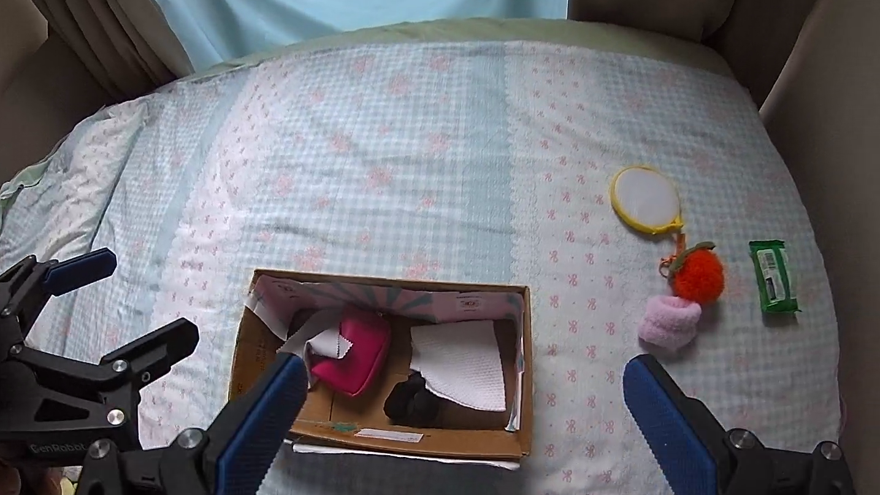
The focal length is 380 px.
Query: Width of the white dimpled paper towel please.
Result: Around 9.3 cm across.
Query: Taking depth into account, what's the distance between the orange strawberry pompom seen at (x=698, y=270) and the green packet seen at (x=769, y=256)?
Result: I get 16.0 cm.
